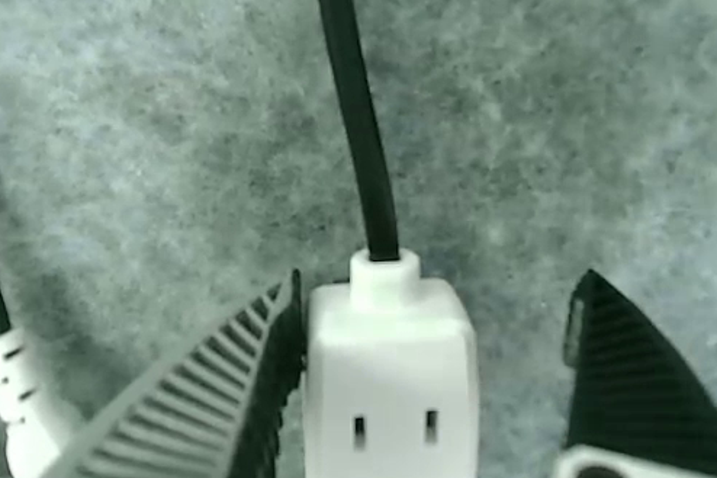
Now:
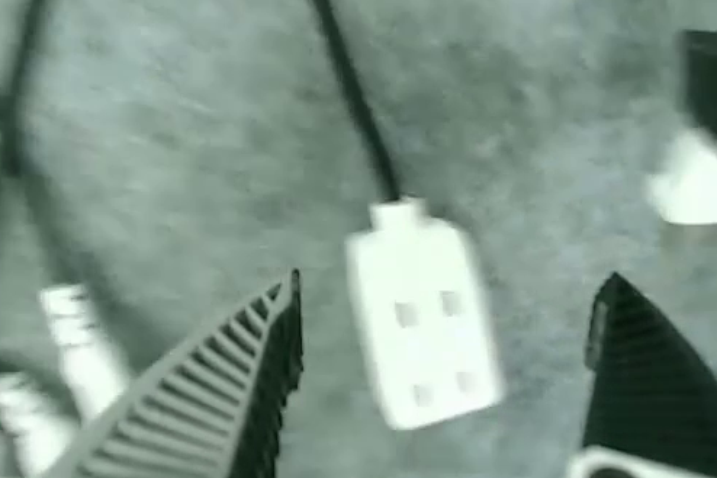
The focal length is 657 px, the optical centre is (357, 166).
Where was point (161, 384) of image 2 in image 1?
on the gripper
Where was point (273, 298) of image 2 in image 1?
on the gripper
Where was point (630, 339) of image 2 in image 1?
on the gripper
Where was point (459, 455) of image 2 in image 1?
out of view
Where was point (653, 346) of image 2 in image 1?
on the gripper
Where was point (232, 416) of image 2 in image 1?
on the gripper
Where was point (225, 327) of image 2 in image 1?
on the gripper
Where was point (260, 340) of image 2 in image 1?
on the gripper
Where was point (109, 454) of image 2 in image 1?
on the gripper
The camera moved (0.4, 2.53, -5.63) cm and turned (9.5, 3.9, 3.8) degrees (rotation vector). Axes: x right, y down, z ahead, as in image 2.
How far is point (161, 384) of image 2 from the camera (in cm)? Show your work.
Match in image 1: it moves with the camera, so can't triangulate
Depth by eye ~ 9.1 cm
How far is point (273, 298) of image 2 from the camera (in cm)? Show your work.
Match in image 1: it moves with the camera, so can't triangulate
Depth by eye ~ 11.2 cm
